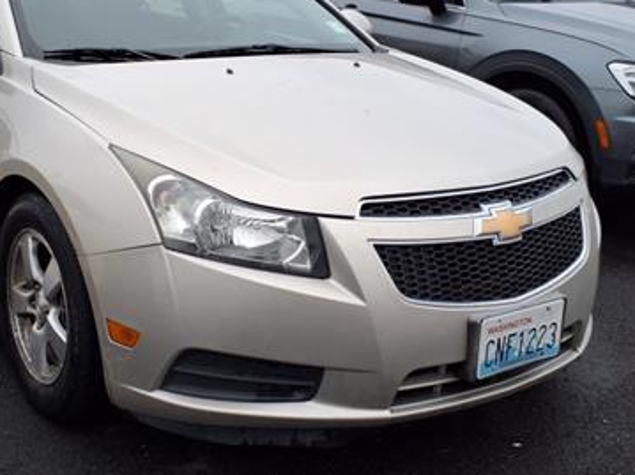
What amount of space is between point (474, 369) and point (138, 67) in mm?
1476

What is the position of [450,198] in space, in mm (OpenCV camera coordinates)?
(361, -108, 2631)

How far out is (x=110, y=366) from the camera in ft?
8.54

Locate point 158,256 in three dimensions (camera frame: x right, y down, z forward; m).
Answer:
(-0.41, 0.05, 2.43)

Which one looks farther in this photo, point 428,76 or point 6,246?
point 428,76

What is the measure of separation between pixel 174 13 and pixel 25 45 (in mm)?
687

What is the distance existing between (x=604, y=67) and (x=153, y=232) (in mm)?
3264

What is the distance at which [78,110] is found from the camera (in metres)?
2.79

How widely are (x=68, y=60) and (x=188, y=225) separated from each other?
3.37ft

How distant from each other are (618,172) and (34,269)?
10.4 ft

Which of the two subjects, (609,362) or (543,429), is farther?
(609,362)

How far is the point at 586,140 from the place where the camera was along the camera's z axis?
505cm

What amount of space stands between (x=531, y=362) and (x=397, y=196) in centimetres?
68

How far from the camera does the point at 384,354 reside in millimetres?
2478

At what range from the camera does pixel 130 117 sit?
269 centimetres

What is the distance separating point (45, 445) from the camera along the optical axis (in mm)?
2883

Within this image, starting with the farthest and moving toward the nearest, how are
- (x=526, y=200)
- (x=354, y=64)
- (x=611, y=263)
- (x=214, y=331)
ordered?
(x=611, y=263) > (x=354, y=64) > (x=526, y=200) > (x=214, y=331)

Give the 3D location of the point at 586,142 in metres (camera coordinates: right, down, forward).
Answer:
(1.39, -0.50, 5.05)

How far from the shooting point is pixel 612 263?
4.94m

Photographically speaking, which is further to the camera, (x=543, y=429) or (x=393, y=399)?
(x=543, y=429)

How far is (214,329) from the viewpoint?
242 cm

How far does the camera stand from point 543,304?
2781mm

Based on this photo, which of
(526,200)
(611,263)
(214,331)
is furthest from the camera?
(611,263)
